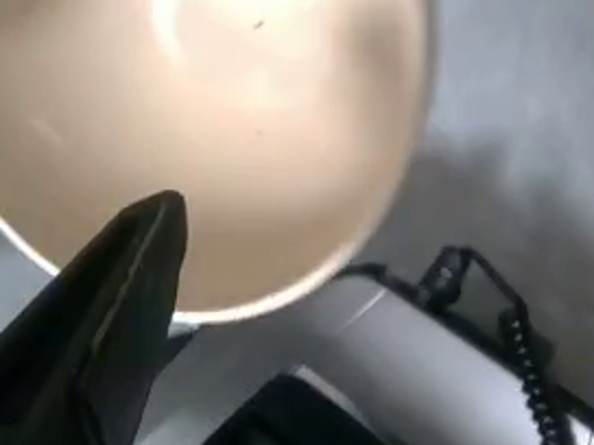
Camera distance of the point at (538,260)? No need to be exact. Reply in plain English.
The camera sees the point at (538,260) at a depth of 73 centimeters.

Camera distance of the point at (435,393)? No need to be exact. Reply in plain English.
The camera sees the point at (435,393) at a depth of 62 centimeters.

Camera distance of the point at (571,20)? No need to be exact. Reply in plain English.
The camera sees the point at (571,20) at a depth of 71 centimeters.

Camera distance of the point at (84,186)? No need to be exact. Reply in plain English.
The camera sees the point at (84,186) at a depth of 19 centimeters.

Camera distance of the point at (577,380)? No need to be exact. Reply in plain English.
The camera sees the point at (577,380) at a depth of 70 centimeters.

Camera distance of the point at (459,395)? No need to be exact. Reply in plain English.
The camera sees the point at (459,395) at a depth of 60 centimeters.

